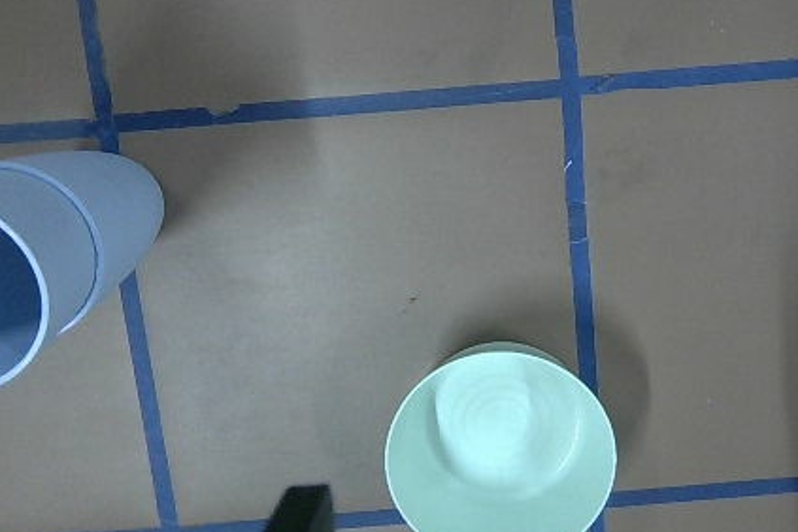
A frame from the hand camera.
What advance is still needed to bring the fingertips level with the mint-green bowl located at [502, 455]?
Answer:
Something like 322 mm.
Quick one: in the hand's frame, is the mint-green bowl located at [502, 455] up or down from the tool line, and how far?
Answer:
Go 132 mm down.
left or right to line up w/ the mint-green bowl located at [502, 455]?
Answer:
Left, that's it.
